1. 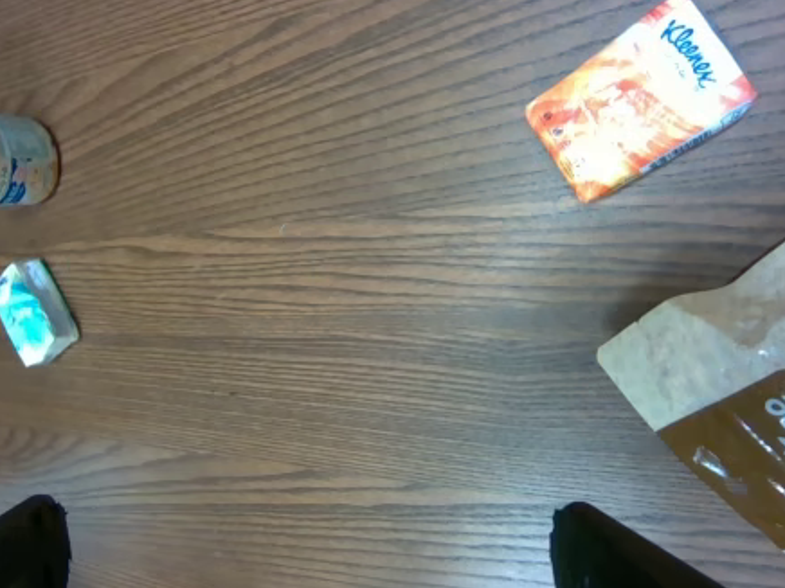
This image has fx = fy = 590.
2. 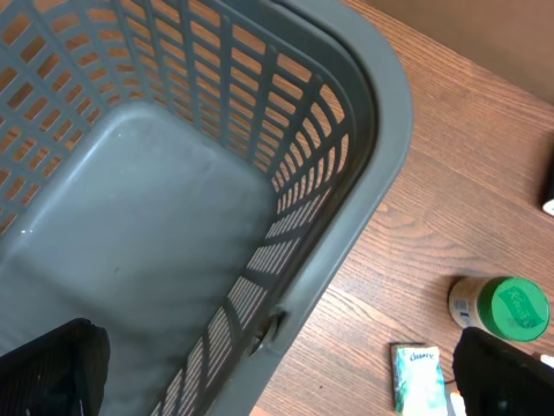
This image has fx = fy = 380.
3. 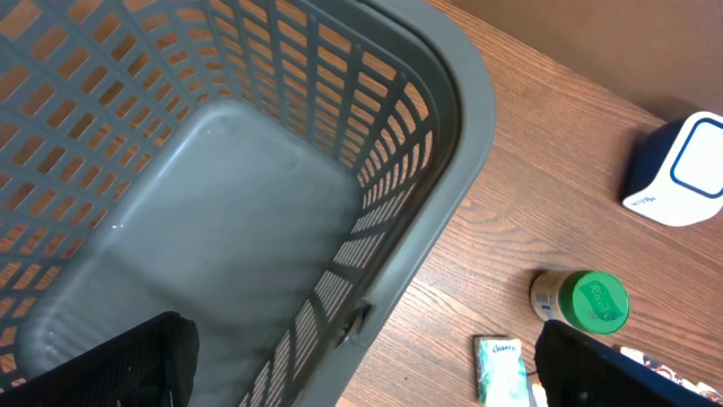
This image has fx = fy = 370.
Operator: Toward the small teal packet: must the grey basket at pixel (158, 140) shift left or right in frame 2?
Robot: Right.
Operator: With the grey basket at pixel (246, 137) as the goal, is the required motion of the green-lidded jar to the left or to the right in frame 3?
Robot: Left.
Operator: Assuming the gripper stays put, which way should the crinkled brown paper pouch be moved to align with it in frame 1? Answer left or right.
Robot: Left.
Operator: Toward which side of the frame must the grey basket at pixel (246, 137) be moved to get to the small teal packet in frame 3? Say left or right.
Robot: Right.
